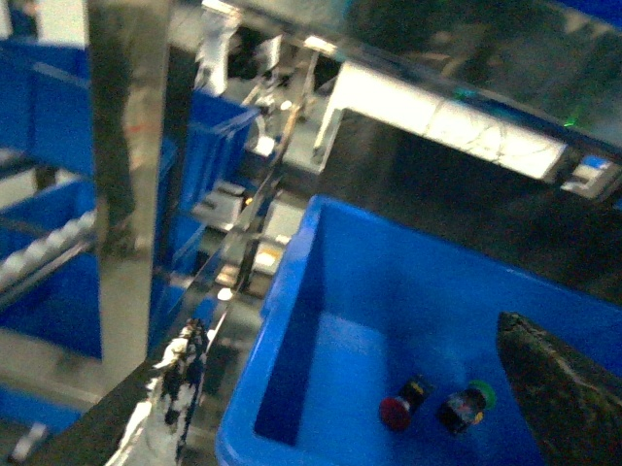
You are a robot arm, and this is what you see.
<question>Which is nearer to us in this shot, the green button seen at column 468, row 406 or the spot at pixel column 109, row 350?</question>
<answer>the spot at pixel column 109, row 350</answer>
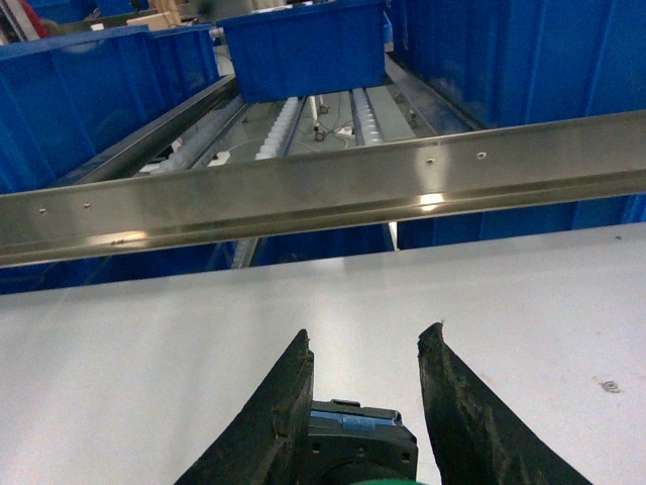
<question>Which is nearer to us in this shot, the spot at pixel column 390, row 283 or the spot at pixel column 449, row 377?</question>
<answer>the spot at pixel column 449, row 377</answer>
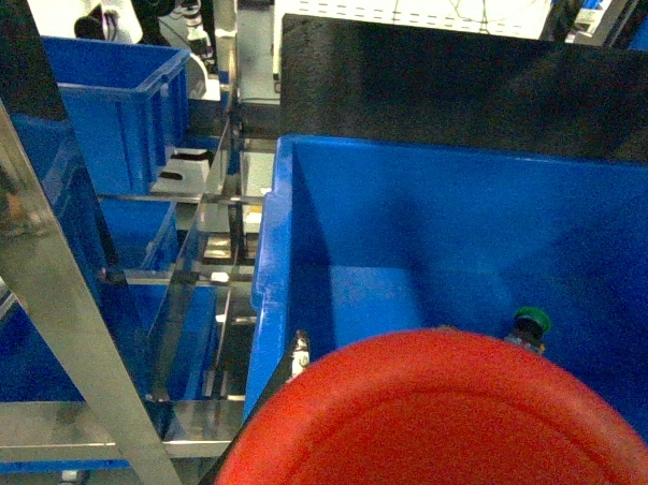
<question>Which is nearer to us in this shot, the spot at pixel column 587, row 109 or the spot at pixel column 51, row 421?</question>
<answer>the spot at pixel column 51, row 421</answer>
